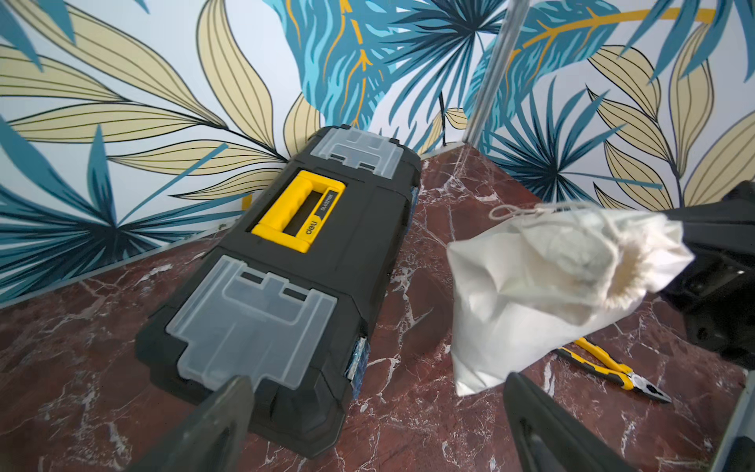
### How much reach is still needed along the approach axis to get level with the bag near x=531, y=294?
A. 17 cm
B. 9 cm
B

### Give the horizontal offset in the image from the fingertips to the bag near x=531, y=294.
A. 11 cm to the right
B. 11 cm to the left
A

